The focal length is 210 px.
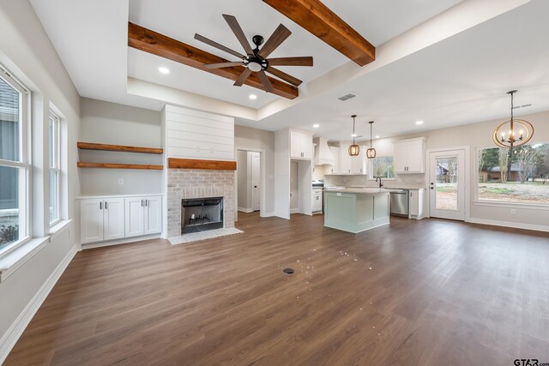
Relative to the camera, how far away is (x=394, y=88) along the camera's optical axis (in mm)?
3578

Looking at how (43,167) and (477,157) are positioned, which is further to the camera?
(477,157)

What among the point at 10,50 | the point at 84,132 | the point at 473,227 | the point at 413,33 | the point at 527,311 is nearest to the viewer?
the point at 10,50

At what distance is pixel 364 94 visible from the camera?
3.84m

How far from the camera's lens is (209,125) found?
473cm

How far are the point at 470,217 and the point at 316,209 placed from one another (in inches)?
167

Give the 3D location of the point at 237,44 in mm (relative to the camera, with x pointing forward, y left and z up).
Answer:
(2861, 519, 1931)

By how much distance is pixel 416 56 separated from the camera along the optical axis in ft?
8.57

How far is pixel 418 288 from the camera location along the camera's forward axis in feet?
7.53

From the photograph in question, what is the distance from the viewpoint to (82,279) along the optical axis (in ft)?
8.08

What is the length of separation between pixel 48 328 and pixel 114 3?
2855 millimetres

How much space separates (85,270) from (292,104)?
439cm

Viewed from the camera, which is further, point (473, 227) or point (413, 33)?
point (473, 227)

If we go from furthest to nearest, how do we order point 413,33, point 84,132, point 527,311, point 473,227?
point 473,227
point 84,132
point 413,33
point 527,311

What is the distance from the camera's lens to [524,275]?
258 cm

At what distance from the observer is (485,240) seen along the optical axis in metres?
4.03

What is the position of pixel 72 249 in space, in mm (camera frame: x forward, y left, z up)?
(3154, 3095, -1025)

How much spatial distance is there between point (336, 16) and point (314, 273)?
3.07 metres

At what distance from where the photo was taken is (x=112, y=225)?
12.3ft

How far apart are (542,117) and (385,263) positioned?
5.65m

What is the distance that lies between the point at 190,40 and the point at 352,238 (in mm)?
4285

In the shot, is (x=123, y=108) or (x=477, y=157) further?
(x=477, y=157)

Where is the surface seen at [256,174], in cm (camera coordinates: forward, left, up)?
(761, 65, 32)
